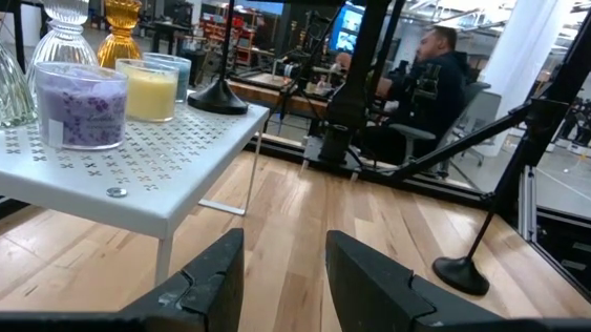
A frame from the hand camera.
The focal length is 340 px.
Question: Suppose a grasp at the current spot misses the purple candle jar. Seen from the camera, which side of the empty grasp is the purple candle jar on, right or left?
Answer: left

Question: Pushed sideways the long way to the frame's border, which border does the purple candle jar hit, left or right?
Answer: right

